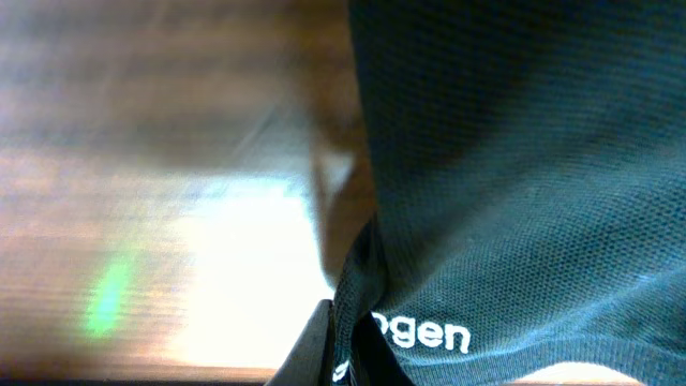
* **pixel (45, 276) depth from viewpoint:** 9 cm
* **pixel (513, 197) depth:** 8 cm
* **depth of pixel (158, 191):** 7 cm
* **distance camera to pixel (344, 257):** 9 cm
